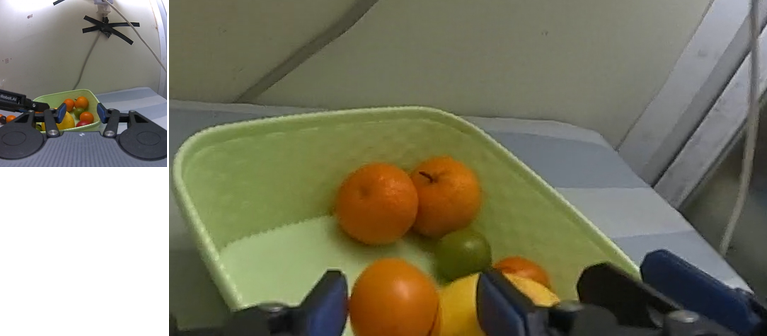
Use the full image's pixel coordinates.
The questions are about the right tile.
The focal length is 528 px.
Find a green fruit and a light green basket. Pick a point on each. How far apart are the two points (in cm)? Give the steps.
Green fruit: pixel (463, 251), depth ≈ 24.6 cm
Light green basket: pixel (210, 170), depth ≈ 19.8 cm
Offset across the image ≈ 11.1 cm
Depth offset = 24.6 − 19.8 = 4.8 cm
Distance = √(offset across the image² + depth offset²) = √(11.1² + 4.8²) = 12.1 cm
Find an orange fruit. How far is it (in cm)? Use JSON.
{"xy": [394, 305], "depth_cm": 14.2}
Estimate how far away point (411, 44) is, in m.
0.362
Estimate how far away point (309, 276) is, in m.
0.225
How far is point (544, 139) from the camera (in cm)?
44.9
